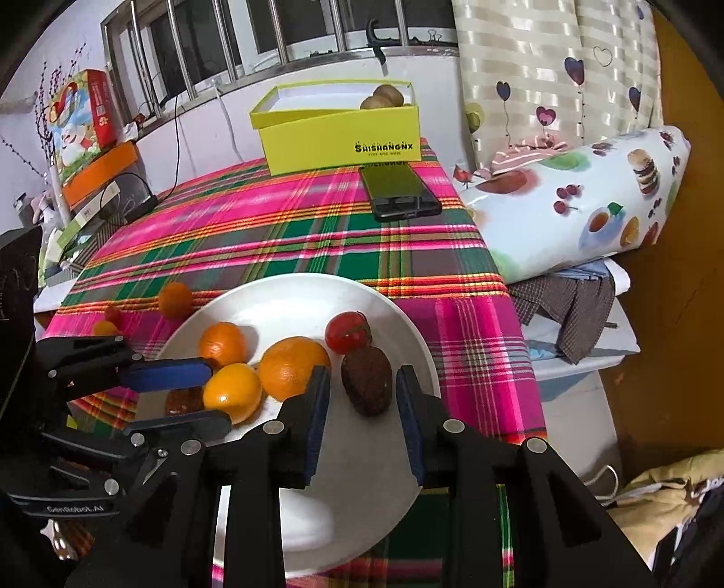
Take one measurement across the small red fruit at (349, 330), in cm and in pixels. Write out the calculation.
Physical size ≈ 2.9 cm
Edges: (325, 340), (368, 324)
Size in pixels = √((368 - 325)² + (340 - 324)²) = 46 px
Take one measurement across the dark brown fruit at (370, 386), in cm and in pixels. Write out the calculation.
Physical size ≈ 3.7 cm
Edges: (357, 349), (381, 413)
Size in pixels = √((381 - 357)² + (413 - 349)²) = 68 px
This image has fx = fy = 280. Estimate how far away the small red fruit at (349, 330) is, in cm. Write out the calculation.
Depth = focal length · physical size / size in pixels = 280 · 2.9 / 46 = 17.7 cm
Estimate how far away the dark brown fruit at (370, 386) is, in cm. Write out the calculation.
Depth = focal length · physical size / size in pixels = 280 · 3.7 / 68 = 15.2 cm
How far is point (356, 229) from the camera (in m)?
0.28
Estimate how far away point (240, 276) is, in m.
0.26
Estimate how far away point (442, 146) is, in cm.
58.0
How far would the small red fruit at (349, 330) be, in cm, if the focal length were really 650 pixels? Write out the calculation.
Depth = focal length · physical size / size in pixels = 650 · 2.9 / 46 = 41.0 cm
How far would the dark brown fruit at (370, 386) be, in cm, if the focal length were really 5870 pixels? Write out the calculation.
Depth = focal length · physical size / size in pixels = 5870 · 3.7 / 68 = 319.4 cm
